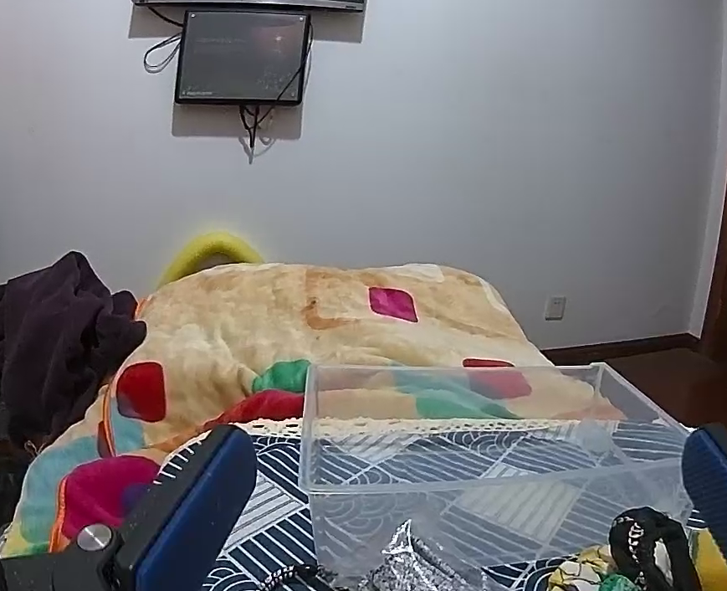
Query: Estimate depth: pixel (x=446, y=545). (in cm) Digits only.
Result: 26.9
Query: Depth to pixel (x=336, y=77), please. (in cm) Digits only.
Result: 153.2
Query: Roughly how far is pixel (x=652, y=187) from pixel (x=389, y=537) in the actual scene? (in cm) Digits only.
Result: 211.8
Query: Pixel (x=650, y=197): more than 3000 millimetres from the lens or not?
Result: no
